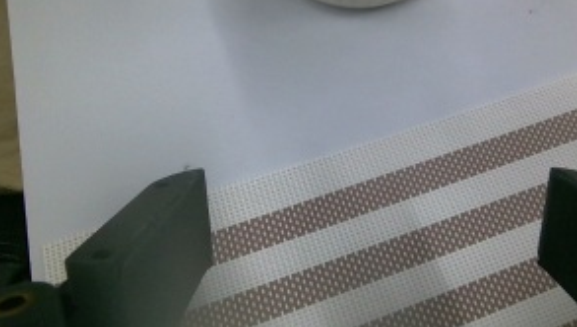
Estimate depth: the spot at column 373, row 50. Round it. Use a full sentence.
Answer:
From where the picture was taken, the spot at column 373, row 50 is about 7 inches away.
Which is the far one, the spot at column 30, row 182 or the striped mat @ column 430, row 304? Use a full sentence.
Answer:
Of the spot at column 30, row 182 and the striped mat @ column 430, row 304, the more distant from the viewpoint is the spot at column 30, row 182.
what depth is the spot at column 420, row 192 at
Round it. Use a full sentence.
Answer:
The estimated depth of the spot at column 420, row 192 from the camera is 6 inches.
